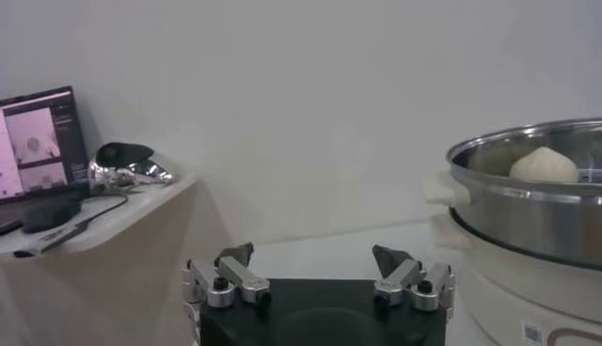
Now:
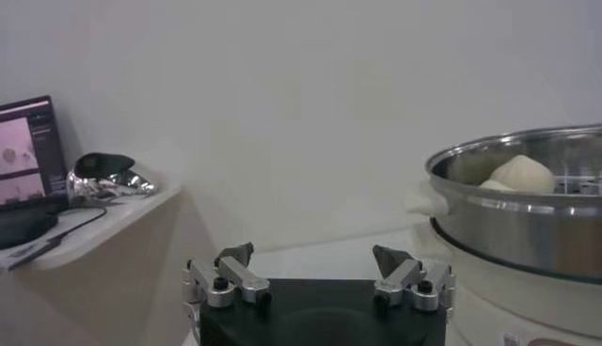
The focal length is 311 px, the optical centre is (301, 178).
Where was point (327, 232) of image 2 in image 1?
[342, 224]
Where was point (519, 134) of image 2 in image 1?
[542, 126]
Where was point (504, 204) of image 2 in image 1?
[528, 193]
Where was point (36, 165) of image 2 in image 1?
[58, 154]
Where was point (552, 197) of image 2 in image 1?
[578, 187]
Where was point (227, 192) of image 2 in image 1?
[242, 182]
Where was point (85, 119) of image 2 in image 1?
[105, 110]
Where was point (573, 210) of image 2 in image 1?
[600, 199]
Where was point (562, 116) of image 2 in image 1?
[586, 108]
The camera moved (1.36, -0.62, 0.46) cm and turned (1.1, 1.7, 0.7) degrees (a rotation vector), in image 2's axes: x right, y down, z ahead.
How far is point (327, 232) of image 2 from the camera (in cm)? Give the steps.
In image 1: (342, 224)
Lens distortion: small
With the camera's turn undone = (342, 224) rotated by (-1.1, -1.7, -0.7) degrees = (333, 229)
Parallax in x = 333 − 327 = 6 px, too small to triangulate
Estimated depth ≈ 71.5 cm
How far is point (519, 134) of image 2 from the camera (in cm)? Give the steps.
In image 1: (542, 126)
Lens distortion: small
With the camera's turn undone = (542, 126) rotated by (-1.1, -1.7, -0.7) degrees = (526, 130)
Parallax in x = 526 − 519 = 7 px, too small to triangulate
Estimated depth ≈ 45.4 cm
